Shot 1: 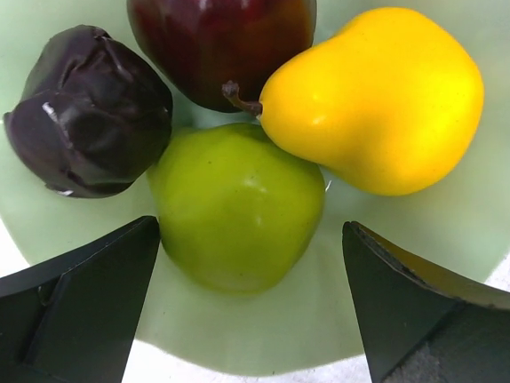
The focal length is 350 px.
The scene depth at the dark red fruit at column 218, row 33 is 4 inches.
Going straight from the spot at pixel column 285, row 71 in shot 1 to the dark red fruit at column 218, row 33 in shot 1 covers 1 inch.
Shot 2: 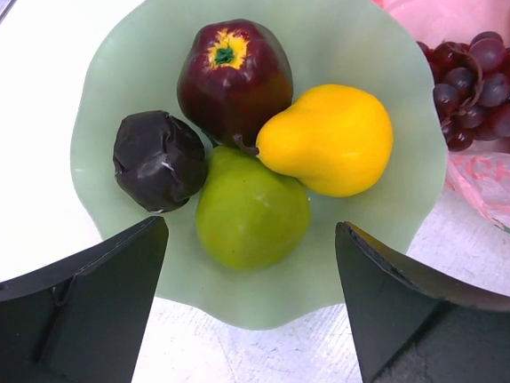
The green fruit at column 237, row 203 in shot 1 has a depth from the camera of 5 inches.
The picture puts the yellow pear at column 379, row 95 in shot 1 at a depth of 4 inches.
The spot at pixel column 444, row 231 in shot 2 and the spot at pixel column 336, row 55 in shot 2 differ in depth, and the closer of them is the spot at pixel column 336, row 55 in shot 2.
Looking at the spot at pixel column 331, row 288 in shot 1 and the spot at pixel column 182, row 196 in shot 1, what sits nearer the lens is the spot at pixel column 182, row 196 in shot 1.
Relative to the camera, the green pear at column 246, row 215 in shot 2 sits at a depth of 8 inches.
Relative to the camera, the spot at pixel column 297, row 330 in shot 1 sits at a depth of 6 inches.
